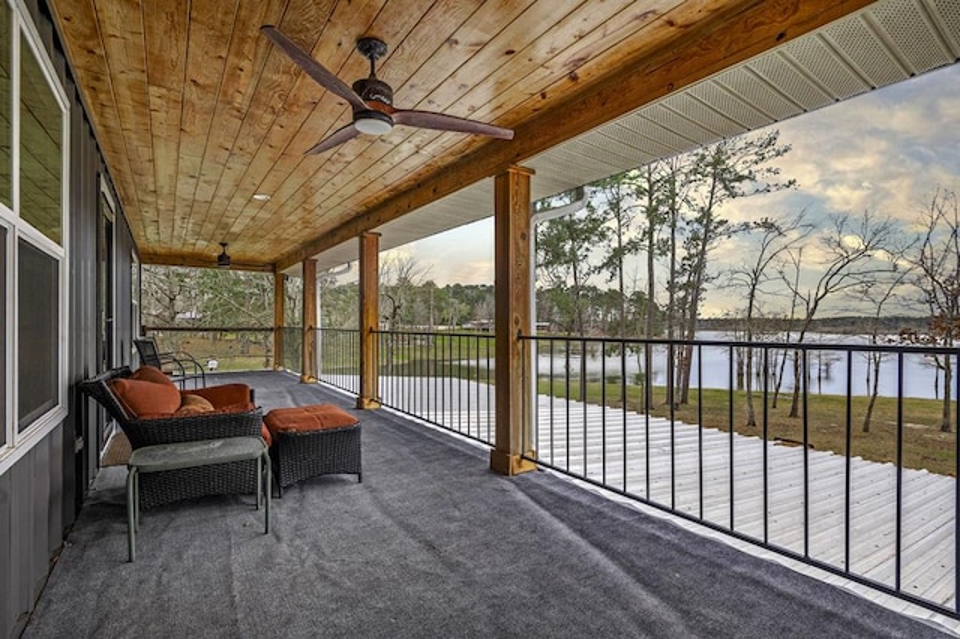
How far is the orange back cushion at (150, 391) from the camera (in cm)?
253.3
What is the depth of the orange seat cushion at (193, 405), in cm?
304.3
